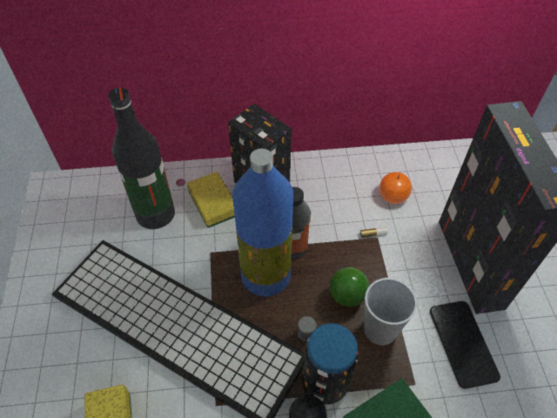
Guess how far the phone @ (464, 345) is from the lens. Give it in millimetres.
877

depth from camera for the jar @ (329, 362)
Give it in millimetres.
719

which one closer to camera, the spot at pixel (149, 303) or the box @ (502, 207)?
box @ (502, 207)

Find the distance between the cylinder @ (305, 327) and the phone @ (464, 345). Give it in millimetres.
260

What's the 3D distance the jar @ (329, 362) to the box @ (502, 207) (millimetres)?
337

